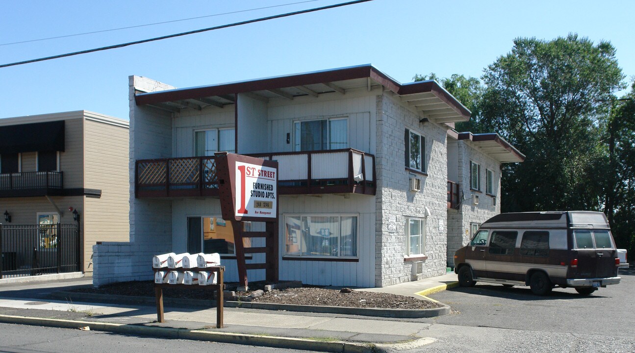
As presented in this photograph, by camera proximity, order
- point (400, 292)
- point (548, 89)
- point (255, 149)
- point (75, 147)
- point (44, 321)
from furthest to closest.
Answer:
1. point (548, 89)
2. point (75, 147)
3. point (255, 149)
4. point (400, 292)
5. point (44, 321)

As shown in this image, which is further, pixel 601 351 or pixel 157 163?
pixel 157 163

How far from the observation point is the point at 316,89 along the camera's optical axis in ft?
58.1

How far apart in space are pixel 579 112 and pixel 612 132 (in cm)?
363

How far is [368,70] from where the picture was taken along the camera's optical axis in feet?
51.9

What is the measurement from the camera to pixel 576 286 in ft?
50.8

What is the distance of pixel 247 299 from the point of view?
1342 centimetres

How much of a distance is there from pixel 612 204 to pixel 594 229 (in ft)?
95.1

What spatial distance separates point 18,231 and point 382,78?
18.4 m

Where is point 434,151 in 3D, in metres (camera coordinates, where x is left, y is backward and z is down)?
(-4.41, -21.67, -0.95)

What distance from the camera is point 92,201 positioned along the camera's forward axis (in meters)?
25.0

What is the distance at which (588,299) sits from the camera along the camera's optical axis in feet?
51.1

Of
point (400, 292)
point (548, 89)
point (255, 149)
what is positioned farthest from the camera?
point (548, 89)

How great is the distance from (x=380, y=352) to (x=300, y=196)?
30.9 feet

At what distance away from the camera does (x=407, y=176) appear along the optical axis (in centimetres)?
1906

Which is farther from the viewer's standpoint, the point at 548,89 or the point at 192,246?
the point at 548,89

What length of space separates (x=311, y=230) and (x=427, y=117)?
6.23 meters

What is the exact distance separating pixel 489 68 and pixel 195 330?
1597 inches

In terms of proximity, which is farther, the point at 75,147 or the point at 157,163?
the point at 75,147

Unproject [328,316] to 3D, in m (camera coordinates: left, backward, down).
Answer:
(-0.23, -12.10, 2.95)

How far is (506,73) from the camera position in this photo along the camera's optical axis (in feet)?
145

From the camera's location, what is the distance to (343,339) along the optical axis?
9.43 m

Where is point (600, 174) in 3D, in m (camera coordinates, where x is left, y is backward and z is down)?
(-18.99, -38.59, -0.15)
